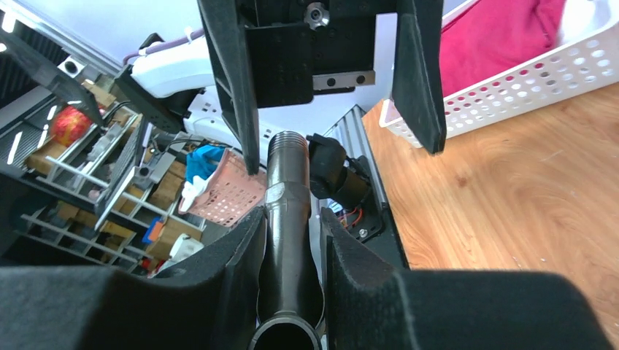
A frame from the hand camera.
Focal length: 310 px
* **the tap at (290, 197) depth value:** 12.4 centimetres
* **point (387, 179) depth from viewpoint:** 55.1 centimetres
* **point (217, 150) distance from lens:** 101.1 centimetres
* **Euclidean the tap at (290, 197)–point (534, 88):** 38.3 centimetres
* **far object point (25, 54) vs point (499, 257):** point (25, 54)
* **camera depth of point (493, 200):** 37.5 centimetres
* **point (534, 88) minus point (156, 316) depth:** 32.3 centimetres
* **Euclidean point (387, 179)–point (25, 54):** 70.8 centimetres
